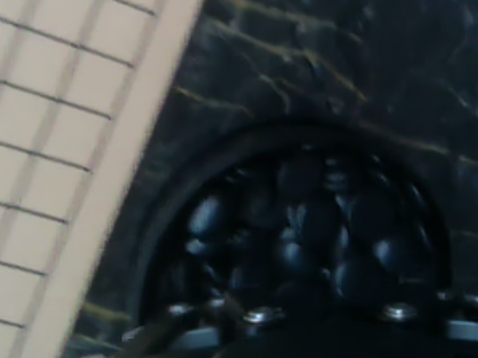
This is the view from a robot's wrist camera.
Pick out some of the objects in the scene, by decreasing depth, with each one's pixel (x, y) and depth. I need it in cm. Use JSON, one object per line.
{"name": "black go stone", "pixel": [401, 252], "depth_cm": 30.0}
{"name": "black go stone", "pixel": [360, 281], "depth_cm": 29.9}
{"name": "black go stone", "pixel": [344, 248], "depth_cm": 29.8}
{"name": "black go stone", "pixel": [371, 215], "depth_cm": 29.6}
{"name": "black round bowl", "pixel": [364, 217], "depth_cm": 29.6}
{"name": "black go stone", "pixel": [345, 172], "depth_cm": 29.5}
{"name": "black go stone", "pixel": [315, 222], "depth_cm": 29.4}
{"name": "black go stone", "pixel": [294, 259], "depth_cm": 29.3}
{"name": "black go stone", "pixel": [247, 241], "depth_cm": 29.0}
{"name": "black go stone", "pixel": [262, 209], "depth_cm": 28.8}
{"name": "black go stone", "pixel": [252, 272], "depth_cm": 28.8}
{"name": "black go stone", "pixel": [300, 175], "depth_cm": 28.7}
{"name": "black go stone", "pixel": [217, 275], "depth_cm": 28.1}
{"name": "black go stone", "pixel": [207, 251], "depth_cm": 28.1}
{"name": "black go stone", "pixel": [255, 169], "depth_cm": 27.9}
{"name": "black go stone", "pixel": [214, 217], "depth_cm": 27.9}
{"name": "black go stone", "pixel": [182, 281], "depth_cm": 27.5}

